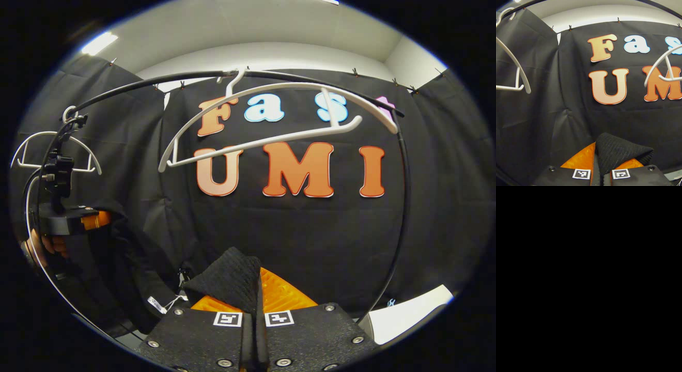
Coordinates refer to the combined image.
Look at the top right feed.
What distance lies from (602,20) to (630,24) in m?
0.296

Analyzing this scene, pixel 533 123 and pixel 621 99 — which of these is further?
pixel 621 99

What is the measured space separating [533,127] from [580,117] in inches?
16.60

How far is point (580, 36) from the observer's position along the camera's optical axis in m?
0.835

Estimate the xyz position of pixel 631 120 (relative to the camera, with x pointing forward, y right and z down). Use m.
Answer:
(0.705, 0.329, 0.240)

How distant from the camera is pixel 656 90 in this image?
644 mm

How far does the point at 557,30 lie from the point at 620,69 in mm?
895

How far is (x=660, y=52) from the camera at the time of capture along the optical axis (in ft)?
2.034

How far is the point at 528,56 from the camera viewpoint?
1.837ft

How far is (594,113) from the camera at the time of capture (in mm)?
825

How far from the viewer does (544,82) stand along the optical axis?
71.7cm

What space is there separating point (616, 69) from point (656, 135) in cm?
71.8

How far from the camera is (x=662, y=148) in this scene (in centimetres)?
62.4

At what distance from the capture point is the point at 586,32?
2.677ft

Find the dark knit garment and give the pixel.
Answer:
(618, 152)

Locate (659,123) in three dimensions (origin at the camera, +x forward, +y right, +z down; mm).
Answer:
(632, 563, 285)

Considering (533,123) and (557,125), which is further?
(557,125)

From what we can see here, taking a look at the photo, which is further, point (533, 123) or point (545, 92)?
point (545, 92)
